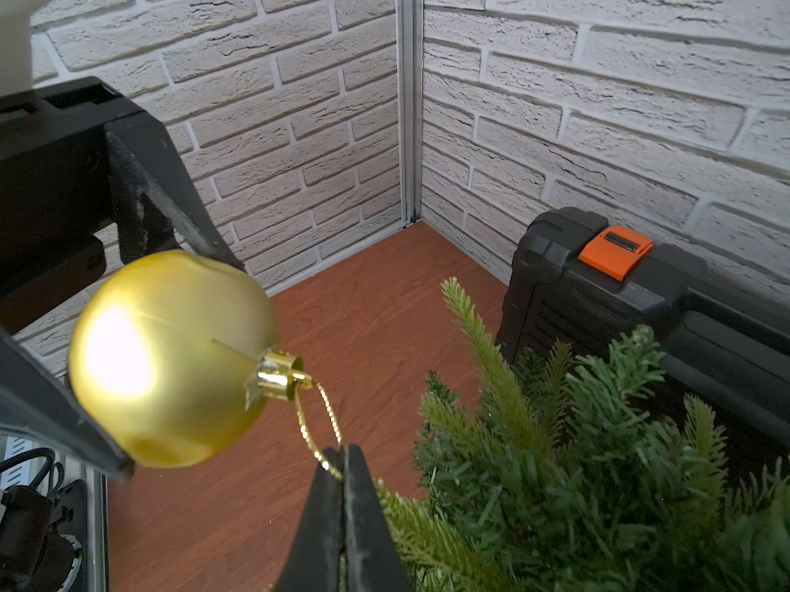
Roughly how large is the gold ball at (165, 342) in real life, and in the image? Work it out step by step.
True span ≈ 4.9 cm
Endpoints: (107, 281), (248, 427)
Span in the image = √((248 − 107)² + (427 − 281)²) = 203 px
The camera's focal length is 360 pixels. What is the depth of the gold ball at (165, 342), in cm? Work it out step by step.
Depth = focal length × true span ÷ span in the image = 360 × 4.9 ÷ 203 = 8.7 cm
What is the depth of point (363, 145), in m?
0.76
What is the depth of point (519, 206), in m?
0.65
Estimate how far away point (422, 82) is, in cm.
74.7
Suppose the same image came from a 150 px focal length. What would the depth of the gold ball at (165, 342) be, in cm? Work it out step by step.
Depth = focal length × true span ÷ span in the image = 150 × 4.9 ÷ 203 = 3.6 cm
